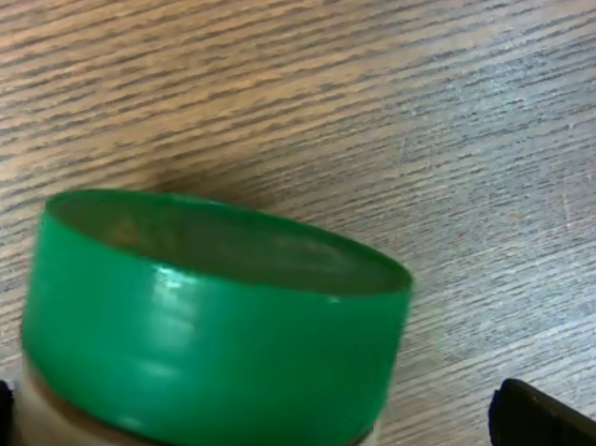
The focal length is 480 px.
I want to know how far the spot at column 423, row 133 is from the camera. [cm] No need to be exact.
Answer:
approximately 13 centimetres
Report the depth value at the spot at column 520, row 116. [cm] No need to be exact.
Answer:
approximately 14 centimetres
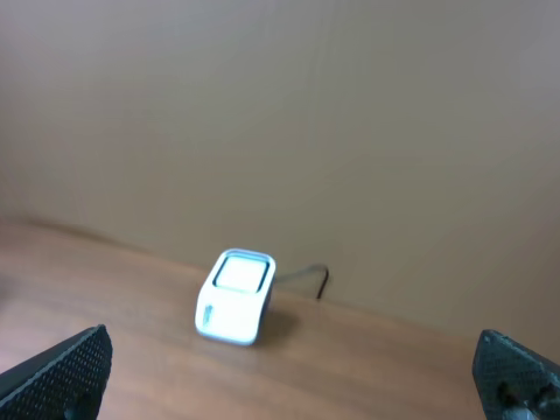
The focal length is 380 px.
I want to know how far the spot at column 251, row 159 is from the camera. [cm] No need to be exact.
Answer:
approximately 67 centimetres
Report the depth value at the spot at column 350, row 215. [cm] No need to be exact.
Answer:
approximately 63 centimetres
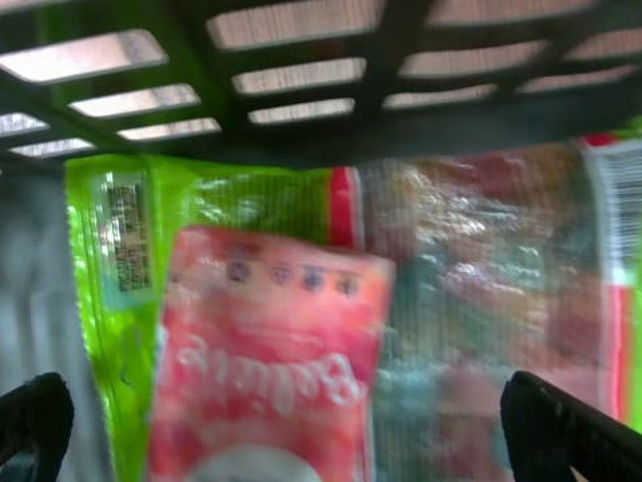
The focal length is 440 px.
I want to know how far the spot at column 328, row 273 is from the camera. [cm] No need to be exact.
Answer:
approximately 10 centimetres
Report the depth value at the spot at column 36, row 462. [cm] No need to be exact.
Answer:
approximately 8 centimetres
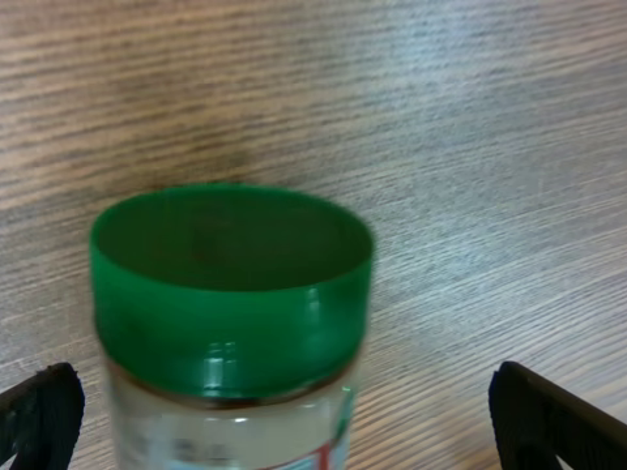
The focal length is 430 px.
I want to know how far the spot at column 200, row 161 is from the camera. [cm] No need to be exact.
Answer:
approximately 13 centimetres
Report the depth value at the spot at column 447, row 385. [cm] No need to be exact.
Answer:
approximately 23 centimetres
